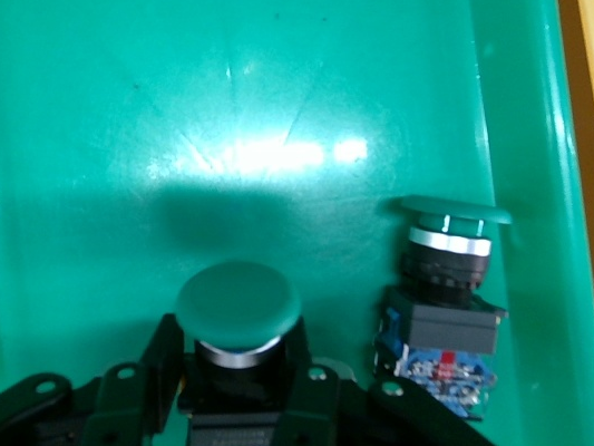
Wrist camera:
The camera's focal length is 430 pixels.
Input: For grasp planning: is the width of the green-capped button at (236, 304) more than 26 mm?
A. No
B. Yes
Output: B. Yes
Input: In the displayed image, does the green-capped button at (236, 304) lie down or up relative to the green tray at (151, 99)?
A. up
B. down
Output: B. down
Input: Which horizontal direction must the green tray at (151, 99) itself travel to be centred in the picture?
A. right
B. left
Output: A. right
